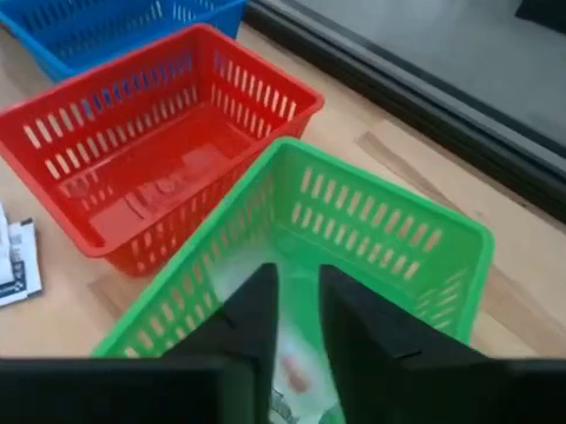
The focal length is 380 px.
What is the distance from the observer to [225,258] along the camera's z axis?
0.621ft

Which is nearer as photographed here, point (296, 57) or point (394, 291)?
point (394, 291)

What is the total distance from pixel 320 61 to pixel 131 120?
16.6 cm

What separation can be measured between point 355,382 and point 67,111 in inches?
8.56

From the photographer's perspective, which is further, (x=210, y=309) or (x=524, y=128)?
(x=524, y=128)

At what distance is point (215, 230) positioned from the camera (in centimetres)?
17.0

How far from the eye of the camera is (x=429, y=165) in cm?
27.7

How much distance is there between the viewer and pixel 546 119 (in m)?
1.739

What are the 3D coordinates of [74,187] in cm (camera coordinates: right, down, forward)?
(-13.1, -1.5, 23.4)

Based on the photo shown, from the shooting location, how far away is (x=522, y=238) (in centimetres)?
24.8

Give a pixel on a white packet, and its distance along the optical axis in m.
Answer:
(290,360), 0.190 m

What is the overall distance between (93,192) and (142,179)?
30 millimetres

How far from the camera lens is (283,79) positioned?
0.231 metres

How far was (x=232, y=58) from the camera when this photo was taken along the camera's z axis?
0.249m

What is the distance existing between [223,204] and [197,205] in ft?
0.069

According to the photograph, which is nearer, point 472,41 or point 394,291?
point 394,291

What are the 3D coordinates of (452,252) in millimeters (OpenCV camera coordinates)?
(80, 19, 186)

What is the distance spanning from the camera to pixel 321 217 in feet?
0.710
